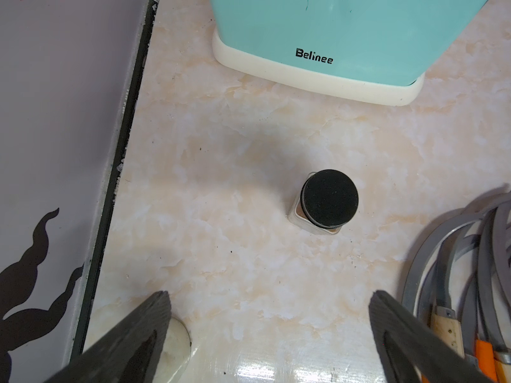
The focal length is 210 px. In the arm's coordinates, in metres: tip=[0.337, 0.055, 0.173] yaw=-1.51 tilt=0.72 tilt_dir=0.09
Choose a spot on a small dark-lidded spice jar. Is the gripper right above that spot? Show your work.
Small dark-lidded spice jar: pixel (327, 199)
Going straight down, the gripper lands at: (270, 265)
Gap right in the image ≈ 0.044 m
Gap up in the image ≈ 0.054 m
Image right, in the arm's axes = (cos(yaw), sin(yaw)) = (cos(-1.51), sin(-1.51)) = (0.061, -0.998)
Image up, in the arm's axes = (-sin(yaw), cos(yaw)) = (0.998, 0.061)
Move = gap right × image right + gap up × image up = 0.044 × (0.061, -0.998) + 0.054 × (0.998, 0.061) = (0.057, -0.041) m
Goal = tip + move = (0.337, 0.055) + (0.057, -0.041) = (0.394, 0.014) m
Length of the move = √(0.057² + (-0.041)²) = 0.070 m
Lined up (within 0.02 m)? 0.070 ≥ 0.02, so no
